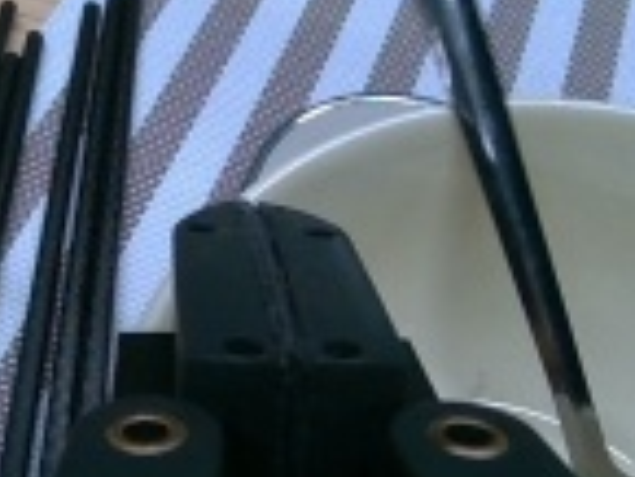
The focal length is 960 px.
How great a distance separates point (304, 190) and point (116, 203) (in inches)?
3.47

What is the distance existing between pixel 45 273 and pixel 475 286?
8.8 cm

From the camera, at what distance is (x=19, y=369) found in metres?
0.181

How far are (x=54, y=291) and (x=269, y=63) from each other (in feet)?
0.280

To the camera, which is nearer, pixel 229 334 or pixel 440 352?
pixel 229 334

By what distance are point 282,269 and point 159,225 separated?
0.378ft

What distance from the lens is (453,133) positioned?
5.62 inches

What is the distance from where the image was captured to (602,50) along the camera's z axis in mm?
259

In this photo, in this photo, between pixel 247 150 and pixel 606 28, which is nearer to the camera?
pixel 247 150

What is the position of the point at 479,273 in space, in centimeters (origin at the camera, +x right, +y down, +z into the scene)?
(2.6, 0.6, 16.0)

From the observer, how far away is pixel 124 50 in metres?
0.233

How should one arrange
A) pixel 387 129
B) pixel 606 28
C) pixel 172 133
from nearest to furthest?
1. pixel 387 129
2. pixel 172 133
3. pixel 606 28

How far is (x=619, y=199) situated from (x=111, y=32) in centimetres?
13.7

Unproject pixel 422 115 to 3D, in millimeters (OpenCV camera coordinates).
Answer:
(14, -17, 140)

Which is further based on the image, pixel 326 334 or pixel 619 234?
pixel 619 234

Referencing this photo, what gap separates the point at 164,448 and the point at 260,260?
0.102 ft

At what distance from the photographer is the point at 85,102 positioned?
8.78 inches

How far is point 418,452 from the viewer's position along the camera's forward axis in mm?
73

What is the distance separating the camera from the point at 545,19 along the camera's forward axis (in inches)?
10.37

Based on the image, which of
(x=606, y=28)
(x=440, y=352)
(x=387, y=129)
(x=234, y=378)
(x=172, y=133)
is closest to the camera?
(x=234, y=378)

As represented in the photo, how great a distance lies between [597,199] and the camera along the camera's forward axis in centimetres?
15.2

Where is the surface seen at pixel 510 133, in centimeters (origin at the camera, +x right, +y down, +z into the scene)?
(2.6, -1.5, 13.9)

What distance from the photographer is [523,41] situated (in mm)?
257
